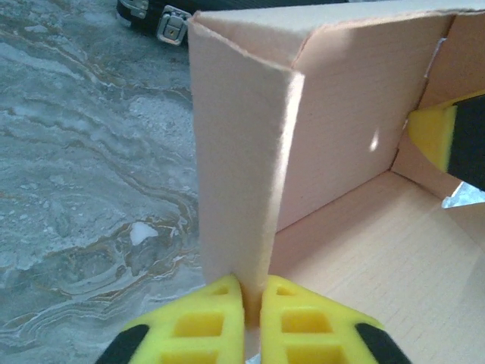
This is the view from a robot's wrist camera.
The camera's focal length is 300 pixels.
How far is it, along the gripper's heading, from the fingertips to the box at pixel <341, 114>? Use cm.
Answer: 7.0 cm.
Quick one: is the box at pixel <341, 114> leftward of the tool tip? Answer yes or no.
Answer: No.
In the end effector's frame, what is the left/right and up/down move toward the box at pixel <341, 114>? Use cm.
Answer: 4.2 cm to the right, 4.1 cm up.
